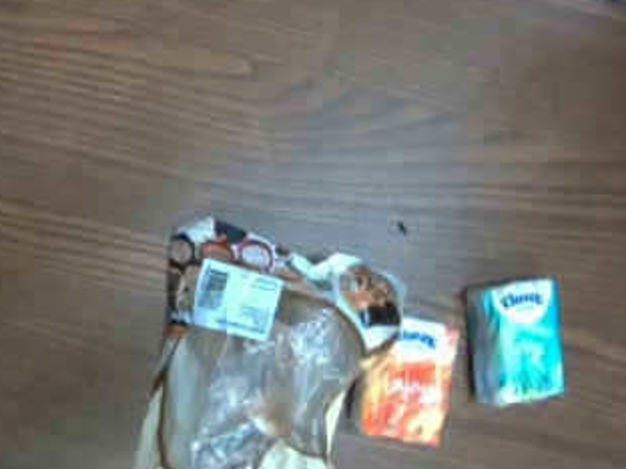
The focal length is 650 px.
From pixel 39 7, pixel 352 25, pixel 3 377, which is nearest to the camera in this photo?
pixel 3 377

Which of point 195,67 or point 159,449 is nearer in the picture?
point 159,449

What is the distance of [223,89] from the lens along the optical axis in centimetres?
41.2

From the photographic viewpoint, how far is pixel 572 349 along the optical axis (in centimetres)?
44.9

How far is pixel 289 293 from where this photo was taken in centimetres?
38.3

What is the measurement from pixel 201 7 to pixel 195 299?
184 millimetres

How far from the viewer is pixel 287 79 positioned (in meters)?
0.422

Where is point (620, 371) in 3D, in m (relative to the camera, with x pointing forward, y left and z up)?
(0.455, -0.203, -0.092)

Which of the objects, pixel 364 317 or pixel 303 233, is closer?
pixel 364 317

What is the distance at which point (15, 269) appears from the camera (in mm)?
375

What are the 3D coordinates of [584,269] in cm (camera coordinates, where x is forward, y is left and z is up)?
(45.5, -17.8, -2.4)

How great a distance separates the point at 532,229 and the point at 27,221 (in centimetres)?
32.3

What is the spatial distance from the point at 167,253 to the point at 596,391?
0.297 m

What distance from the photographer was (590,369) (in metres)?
0.450

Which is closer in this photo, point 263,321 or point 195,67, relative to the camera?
point 263,321

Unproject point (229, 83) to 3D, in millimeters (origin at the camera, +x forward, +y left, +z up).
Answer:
(413, 53, 95)

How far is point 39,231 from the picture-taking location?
380 millimetres

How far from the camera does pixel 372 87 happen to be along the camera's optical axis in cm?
43.3

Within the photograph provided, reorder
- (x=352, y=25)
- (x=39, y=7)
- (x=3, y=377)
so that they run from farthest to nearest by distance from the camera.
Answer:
1. (x=352, y=25)
2. (x=39, y=7)
3. (x=3, y=377)

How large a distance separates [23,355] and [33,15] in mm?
209

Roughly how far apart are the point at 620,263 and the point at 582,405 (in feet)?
0.322

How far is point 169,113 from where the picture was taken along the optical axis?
40.3cm

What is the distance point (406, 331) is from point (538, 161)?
0.495 feet
